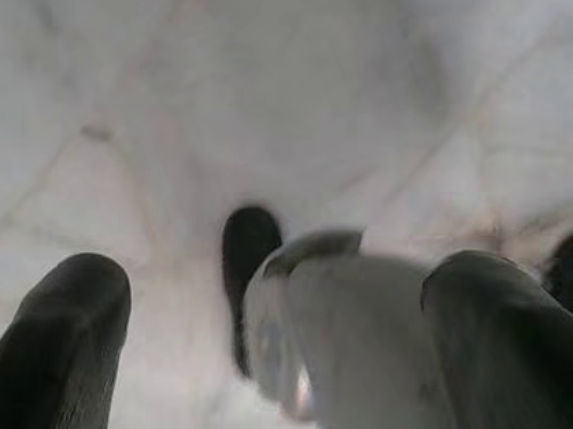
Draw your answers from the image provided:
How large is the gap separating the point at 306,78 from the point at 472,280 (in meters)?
0.53

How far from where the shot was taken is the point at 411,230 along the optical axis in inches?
24.80

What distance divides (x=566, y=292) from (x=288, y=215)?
317 millimetres

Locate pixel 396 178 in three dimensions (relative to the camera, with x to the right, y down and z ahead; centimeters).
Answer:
(12.0, -3.7, 62.1)

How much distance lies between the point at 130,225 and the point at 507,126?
42.1 cm

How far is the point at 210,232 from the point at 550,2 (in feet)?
1.41

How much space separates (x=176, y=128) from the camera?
58.5 centimetres

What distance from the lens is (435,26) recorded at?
608 millimetres

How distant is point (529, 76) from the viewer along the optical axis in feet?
2.05

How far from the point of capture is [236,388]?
61.5cm

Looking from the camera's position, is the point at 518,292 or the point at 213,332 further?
the point at 213,332

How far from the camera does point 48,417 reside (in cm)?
5.7

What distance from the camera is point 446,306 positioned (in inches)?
3.76

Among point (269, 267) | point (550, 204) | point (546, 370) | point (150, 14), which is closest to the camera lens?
point (546, 370)

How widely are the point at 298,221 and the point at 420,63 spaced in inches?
8.21

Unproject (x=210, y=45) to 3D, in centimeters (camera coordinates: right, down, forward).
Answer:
(-7.9, -17.2, 58.0)

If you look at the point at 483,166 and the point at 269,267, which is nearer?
the point at 269,267

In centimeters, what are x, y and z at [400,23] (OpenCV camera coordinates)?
(11.8, -19.6, 60.3)

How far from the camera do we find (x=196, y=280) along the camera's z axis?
23.81 inches

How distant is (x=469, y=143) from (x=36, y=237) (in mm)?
481

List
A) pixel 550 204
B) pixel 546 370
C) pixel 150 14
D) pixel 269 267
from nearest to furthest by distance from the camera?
1. pixel 546 370
2. pixel 269 267
3. pixel 150 14
4. pixel 550 204

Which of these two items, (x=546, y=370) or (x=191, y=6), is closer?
(x=546, y=370)

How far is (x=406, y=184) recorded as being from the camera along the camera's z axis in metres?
0.62
